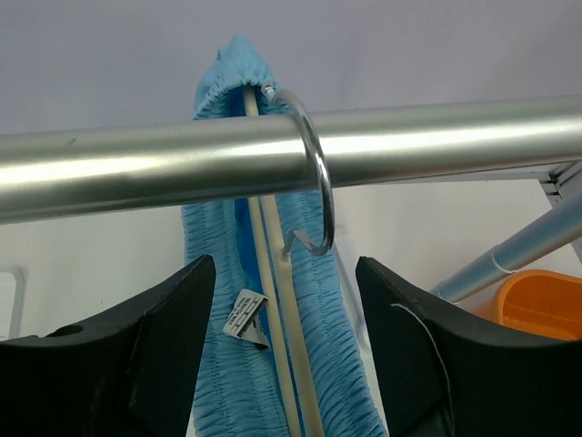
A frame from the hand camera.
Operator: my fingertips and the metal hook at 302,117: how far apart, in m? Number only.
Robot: 0.076
